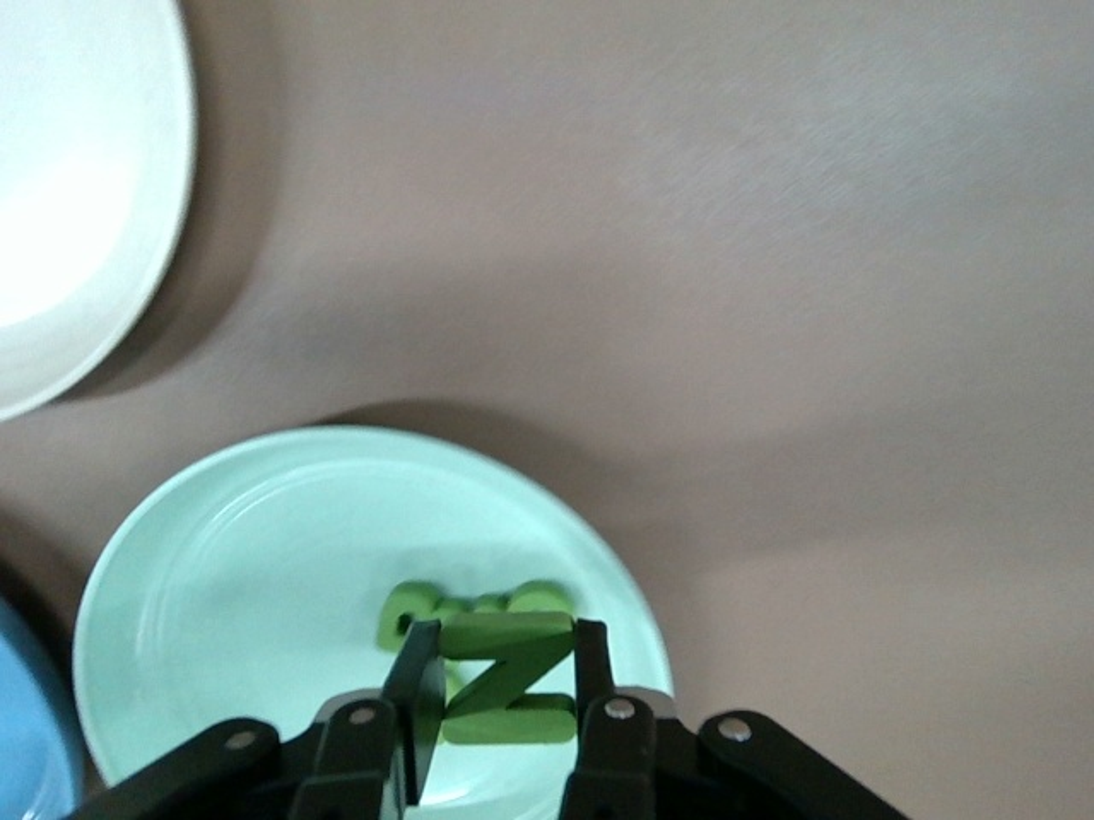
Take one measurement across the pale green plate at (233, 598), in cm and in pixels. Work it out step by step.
True size ≈ 17.7 cm
Edge pixels: (77, 627), (600, 541)
Size in the image = √((600 − 77)² + (627 − 541)²) = 530 px
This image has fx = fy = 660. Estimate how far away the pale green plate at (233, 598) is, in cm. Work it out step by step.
Distance from the camera = focal length × true size / size in the image = 660 × 17.7 / 530 = 22.0 cm
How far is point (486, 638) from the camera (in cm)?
14.8
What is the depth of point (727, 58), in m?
0.191
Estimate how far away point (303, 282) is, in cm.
21.5
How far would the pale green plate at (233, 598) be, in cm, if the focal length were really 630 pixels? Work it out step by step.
Distance from the camera = focal length × true size / size in the image = 630 × 17.7 / 530 = 21.0 cm
